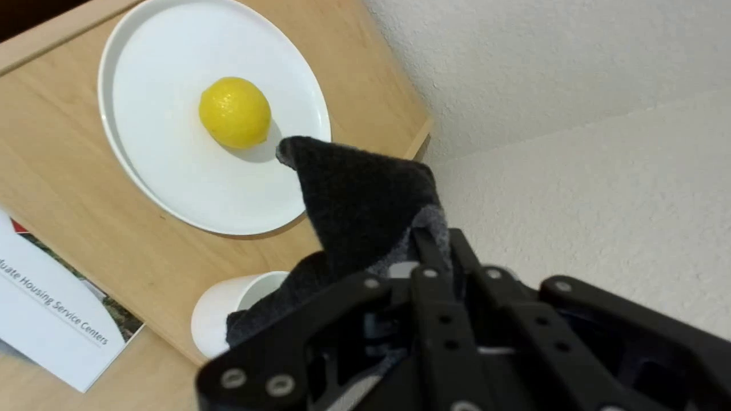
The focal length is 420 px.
Distance to the spot at pixel 496,111 exceeds distance to the spot at pixel 118,306 by how much? Tell me briefly. Looks like 0.303 m.
I'm checking: the spot at pixel 562,181 further than 0.4 m from the camera? yep
Quick one: depth of the spot at pixel 493,135? Tell me briefly. Depth: 0.716 m.
In this picture, how far from the camera is the spot at pixel 690,305? Tell me briefly. The camera is 0.378 m from the spot at pixel 690,305.
From the camera, how far is the spot at pixel 702,285? Tell me briefly. It's 0.384 m away.
